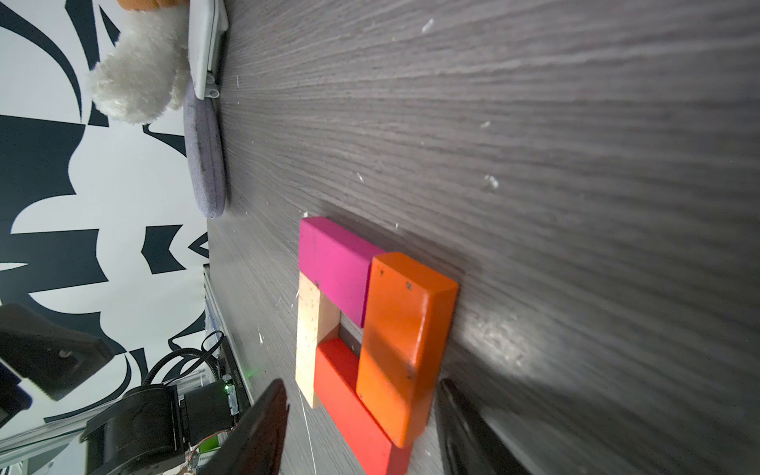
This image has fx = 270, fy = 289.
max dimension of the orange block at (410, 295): 6.2cm
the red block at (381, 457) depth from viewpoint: 10.5cm
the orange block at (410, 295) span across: 3.1cm
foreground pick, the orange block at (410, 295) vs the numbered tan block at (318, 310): The orange block
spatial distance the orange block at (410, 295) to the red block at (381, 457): 6.8cm
